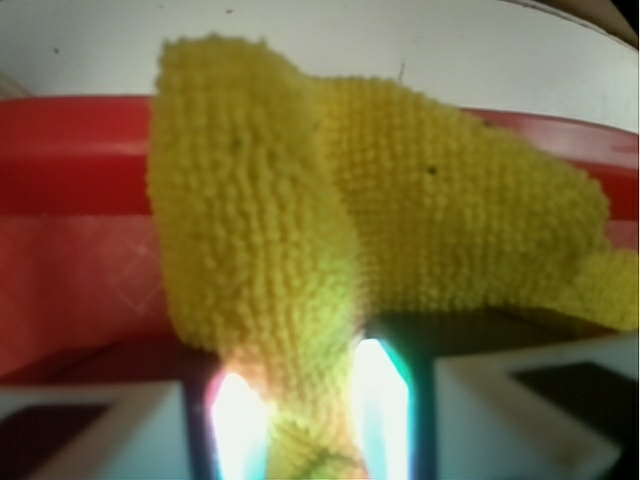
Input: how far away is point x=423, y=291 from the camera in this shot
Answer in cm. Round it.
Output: 6 cm.
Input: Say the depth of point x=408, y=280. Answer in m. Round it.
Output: 0.06 m.
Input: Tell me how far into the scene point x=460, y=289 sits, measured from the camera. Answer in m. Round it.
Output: 0.06 m.
